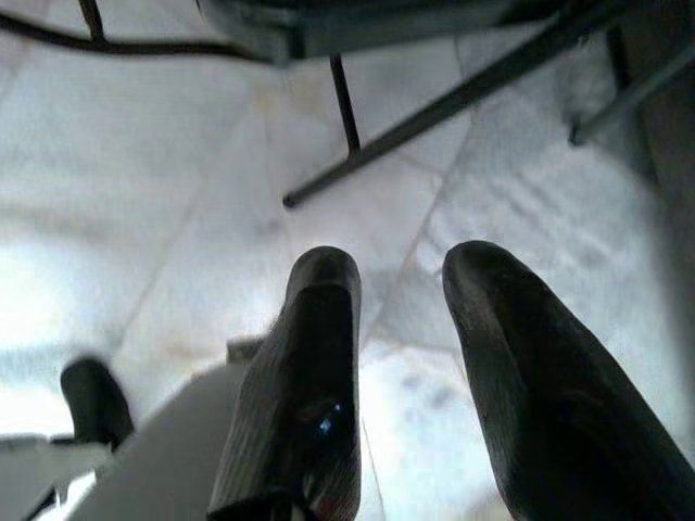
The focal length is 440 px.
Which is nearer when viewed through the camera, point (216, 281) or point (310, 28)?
point (310, 28)

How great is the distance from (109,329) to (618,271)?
77.7cm

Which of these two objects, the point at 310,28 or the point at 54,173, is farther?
the point at 54,173

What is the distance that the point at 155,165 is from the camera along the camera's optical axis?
0.640 metres

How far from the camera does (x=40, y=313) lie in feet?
2.096

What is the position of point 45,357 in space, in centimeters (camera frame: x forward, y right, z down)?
(64.0, -44.9, 14.9)

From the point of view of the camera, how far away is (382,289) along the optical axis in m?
0.652

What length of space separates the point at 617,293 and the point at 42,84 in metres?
0.923

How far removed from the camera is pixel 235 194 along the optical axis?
64.4cm

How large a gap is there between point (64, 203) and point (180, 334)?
0.844 feet

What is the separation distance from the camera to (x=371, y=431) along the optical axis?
0.649 meters

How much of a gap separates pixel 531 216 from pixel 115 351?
65.6 centimetres

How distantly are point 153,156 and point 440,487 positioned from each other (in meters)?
0.651

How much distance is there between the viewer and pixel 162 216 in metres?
0.642

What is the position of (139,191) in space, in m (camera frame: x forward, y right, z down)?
(0.639, -0.307, -0.096)

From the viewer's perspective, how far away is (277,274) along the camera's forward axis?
2.124ft

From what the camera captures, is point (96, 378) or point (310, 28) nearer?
point (310, 28)

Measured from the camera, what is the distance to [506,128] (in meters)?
0.664

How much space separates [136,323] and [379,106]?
481mm

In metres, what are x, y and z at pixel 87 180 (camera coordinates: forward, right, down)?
(0.636, -0.384, -0.112)

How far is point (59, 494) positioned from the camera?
0.492 meters
